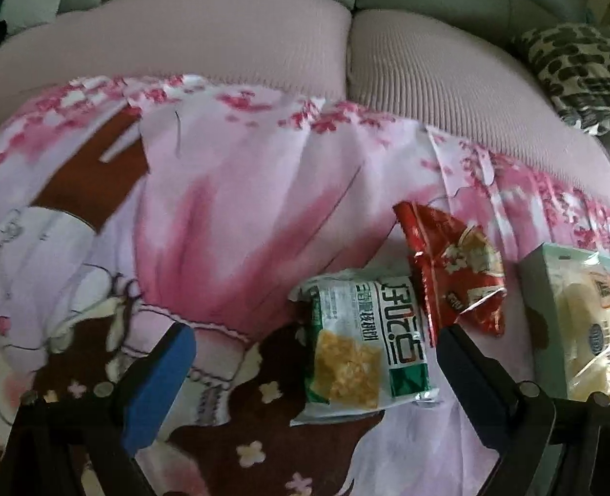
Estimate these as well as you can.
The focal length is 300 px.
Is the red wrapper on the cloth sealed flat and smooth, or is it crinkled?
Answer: Crinkled
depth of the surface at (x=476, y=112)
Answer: About 292 millimetres
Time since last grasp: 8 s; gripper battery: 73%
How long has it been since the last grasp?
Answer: 8 s
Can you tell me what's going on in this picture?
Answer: A gripper with two dark fingers is poised over a pink, illustrated cloth holding a couple of packaged snacks, with part of a box at the right and a cushioned sofa behind.
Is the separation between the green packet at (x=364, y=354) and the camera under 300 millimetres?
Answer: Yes
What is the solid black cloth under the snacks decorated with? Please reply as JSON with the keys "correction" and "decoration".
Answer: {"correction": "The cloth is not solid black; it is mostly pink and white with brown areas", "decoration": "a printed illustration with flowers"}
